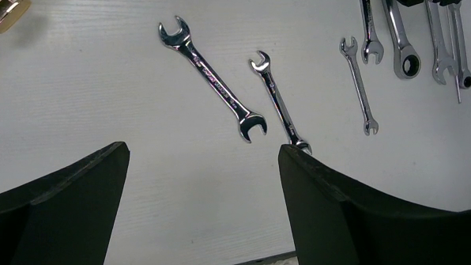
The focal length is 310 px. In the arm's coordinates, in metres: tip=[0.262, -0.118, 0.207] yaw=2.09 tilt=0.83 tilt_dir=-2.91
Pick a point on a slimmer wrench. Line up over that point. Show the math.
Slimmer wrench: pixel (280, 104)
Where the gripper would land: (156, 113)
Offset right in the picture ≈ 0.146 m
Offset up in the picture ≈ 0.009 m
Picture right, in the arm's axes = (cos(yaw), sin(yaw)) = (cos(2.09), sin(2.09)) = (-0.496, 0.868)
Picture up, in the arm's axes = (-sin(yaw), cos(yaw)) = (-0.868, -0.496)
Move = offset right * picture right + offset up * picture up = 0.146 * (-0.496, 0.868) + 0.009 * (-0.868, -0.496) = (-0.080, 0.122) m
New position = tip + move = (0.262, -0.118) + (-0.080, 0.122) = (0.182, 0.004) m
Distance to move = sqrt((-0.080)^2 + 0.122^2) = 0.146 m
Lined up before the move (within 0.02 m)? 0.146 >= 0.02, so no
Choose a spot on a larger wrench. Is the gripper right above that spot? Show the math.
Larger wrench: pixel (212, 80)
Where the gripper would land: (156, 113)
Offset right in the picture ≈ 0.061 m
Offset up in the picture ≈ 0.036 m
Picture right, in the arm's axes = (cos(yaw), sin(yaw)) = (cos(2.09), sin(2.09)) = (-0.496, 0.868)
Picture up, in the arm's axes = (-sin(yaw), cos(yaw)) = (-0.868, -0.496)
Move = offset right * picture right + offset up * picture up = 0.061 * (-0.496, 0.868) + 0.036 * (-0.868, -0.496) = (-0.062, 0.035) m
New position = tip + move = (0.262, -0.118) + (-0.062, 0.035) = (0.200, -0.083) m
Distance to move = sqrt((-0.062)^2 + 0.035^2) = 0.071 m
Lined up (within 0.02 m)? 0.071 >= 0.02, so no
